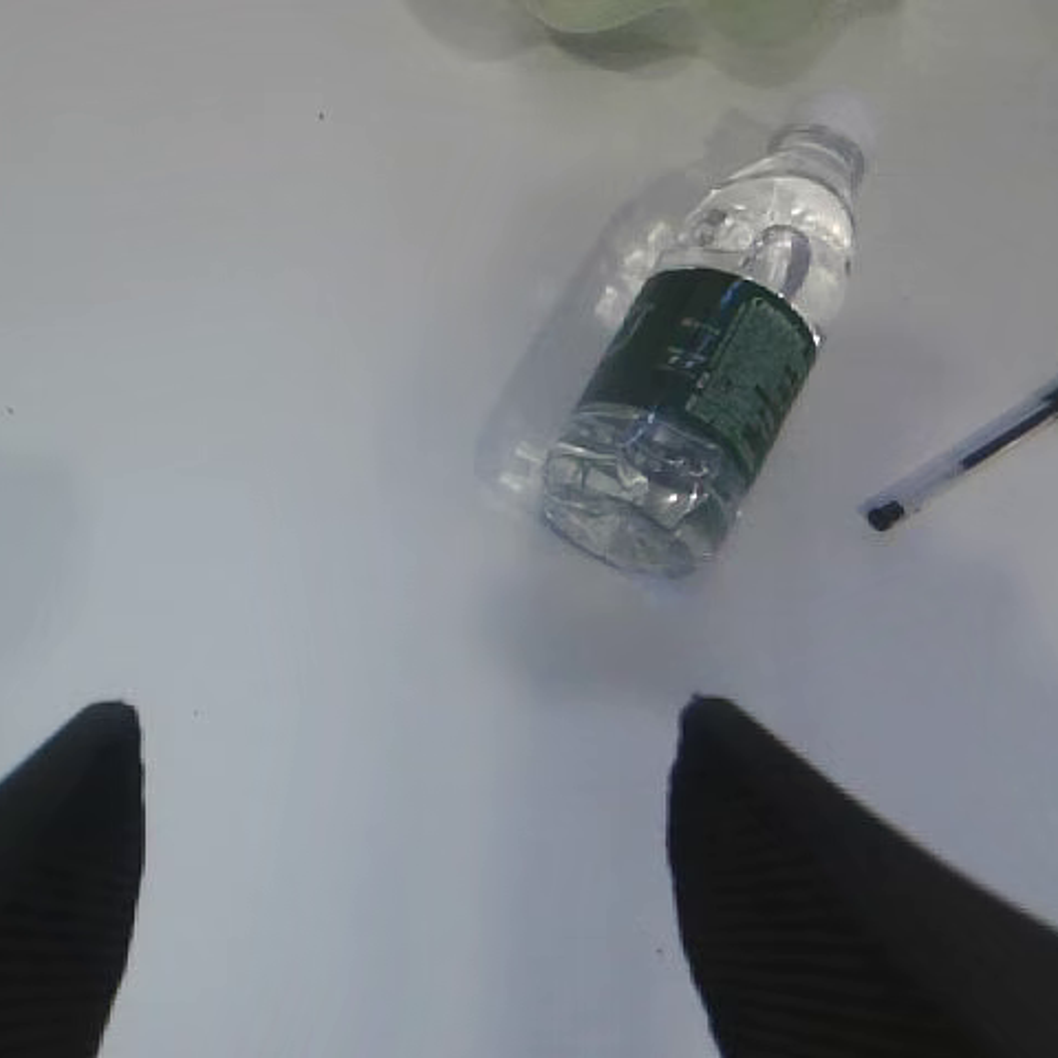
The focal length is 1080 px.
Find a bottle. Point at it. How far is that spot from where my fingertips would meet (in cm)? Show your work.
Where the fingertips would meet: at (407, 778), depth ≈ 12.0 cm
Bottle: at (653, 463), depth ≈ 31.3 cm
Forward = object depth − fingertip depth = 31.3 − 12.0 = 19.3 cm
Right of the fingertips ≈ 7.5 cm
Down from the fingertips ≈ -4.0 cm
Distance = √(forward² + right² + down²) = √(19.3² + 7.5² + (-4.0)²) = 21.1 cm
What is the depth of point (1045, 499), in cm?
38.2
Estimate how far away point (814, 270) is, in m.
0.339
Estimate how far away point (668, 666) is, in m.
0.355
